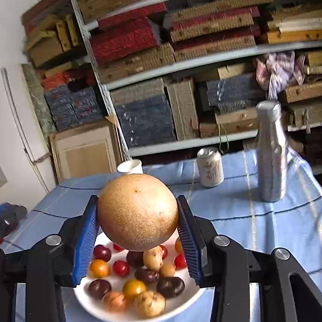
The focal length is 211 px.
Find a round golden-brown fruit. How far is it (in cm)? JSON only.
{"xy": [137, 212], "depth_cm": 10.1}
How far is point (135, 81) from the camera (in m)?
1.37
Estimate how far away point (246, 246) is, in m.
0.31
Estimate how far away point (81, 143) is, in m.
1.57
